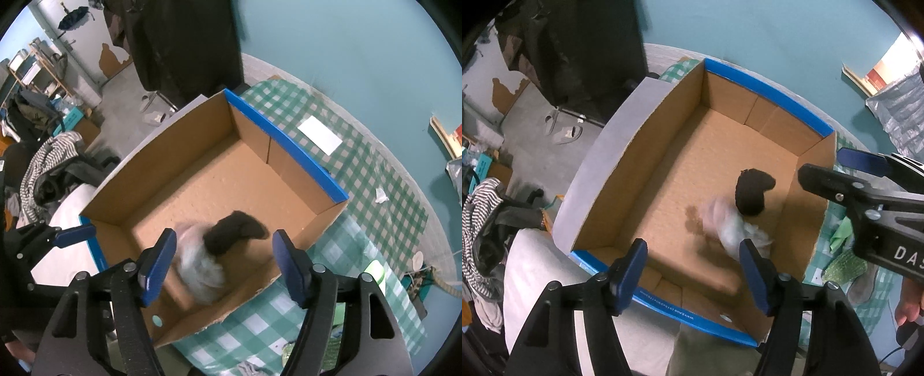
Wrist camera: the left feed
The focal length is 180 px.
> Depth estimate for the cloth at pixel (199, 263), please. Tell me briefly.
Looking through the camera, the cloth at pixel (199, 263) is about 23.1 cm away.
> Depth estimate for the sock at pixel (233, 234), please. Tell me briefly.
Looking through the camera, the sock at pixel (233, 234) is about 25.4 cm away.
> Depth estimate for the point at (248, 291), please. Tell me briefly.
Looking through the camera, the point at (248, 291) is about 17.6 cm away.
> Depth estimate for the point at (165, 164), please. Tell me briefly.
Looking through the camera, the point at (165, 164) is about 28.5 cm away.
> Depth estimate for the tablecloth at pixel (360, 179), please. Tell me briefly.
Looking through the camera, the tablecloth at pixel (360, 179) is about 57.5 cm away.
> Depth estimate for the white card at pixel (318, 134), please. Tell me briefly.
Looking through the camera, the white card at pixel (318, 134) is about 68.3 cm away.
